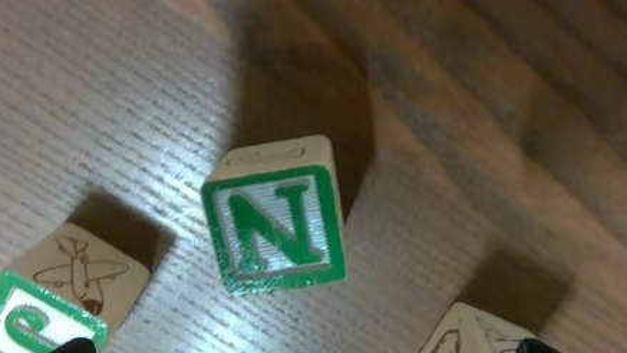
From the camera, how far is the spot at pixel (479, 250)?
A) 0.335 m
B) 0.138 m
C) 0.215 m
B
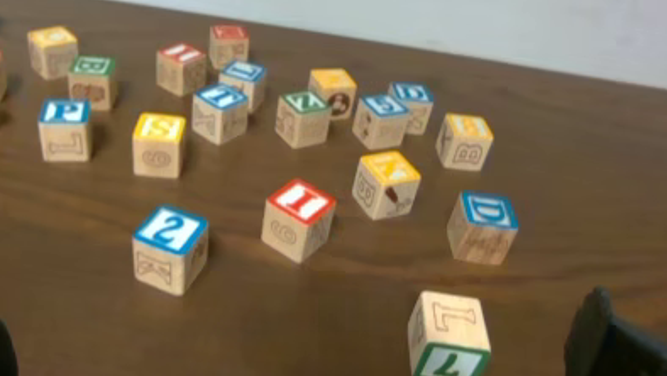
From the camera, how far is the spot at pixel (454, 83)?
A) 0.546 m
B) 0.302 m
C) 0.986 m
A
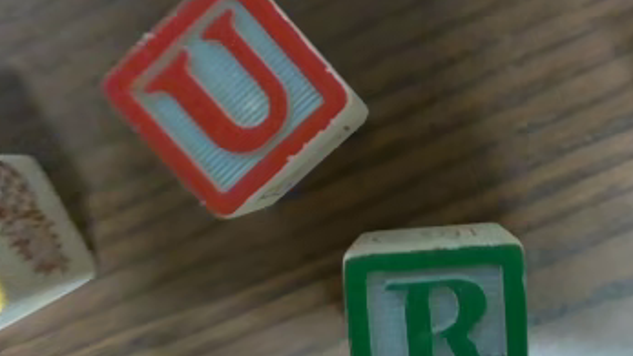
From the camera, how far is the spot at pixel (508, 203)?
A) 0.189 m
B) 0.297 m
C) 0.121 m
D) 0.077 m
C
